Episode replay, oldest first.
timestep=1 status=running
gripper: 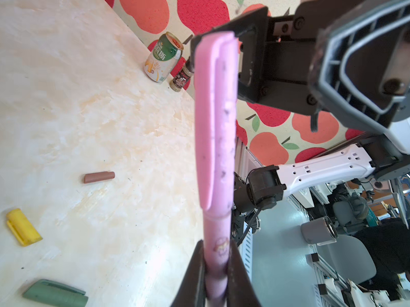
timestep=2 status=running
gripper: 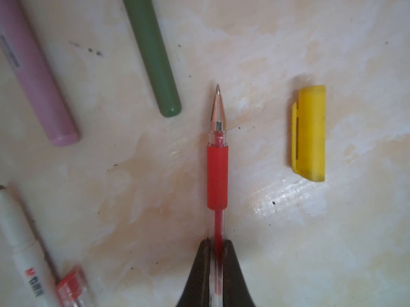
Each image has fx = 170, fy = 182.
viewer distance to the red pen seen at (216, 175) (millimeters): 81
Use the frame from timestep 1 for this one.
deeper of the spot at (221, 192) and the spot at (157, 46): spot at (157, 46)
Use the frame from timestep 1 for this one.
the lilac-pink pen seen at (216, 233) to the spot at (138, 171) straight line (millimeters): 300
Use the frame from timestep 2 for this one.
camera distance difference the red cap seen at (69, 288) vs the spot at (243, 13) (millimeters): 24
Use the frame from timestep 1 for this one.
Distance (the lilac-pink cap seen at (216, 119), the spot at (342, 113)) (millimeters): 61
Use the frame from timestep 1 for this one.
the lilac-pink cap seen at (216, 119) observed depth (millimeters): 53
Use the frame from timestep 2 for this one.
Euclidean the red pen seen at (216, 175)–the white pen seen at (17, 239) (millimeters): 104
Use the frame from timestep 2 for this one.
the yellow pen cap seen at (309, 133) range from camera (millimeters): 76
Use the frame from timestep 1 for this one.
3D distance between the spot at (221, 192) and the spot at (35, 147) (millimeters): 301
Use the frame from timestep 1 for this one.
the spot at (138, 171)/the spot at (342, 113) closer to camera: spot at (342, 113)
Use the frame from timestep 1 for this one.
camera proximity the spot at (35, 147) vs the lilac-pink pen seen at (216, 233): lilac-pink pen seen at (216, 233)
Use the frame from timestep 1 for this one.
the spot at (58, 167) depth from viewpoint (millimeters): 256
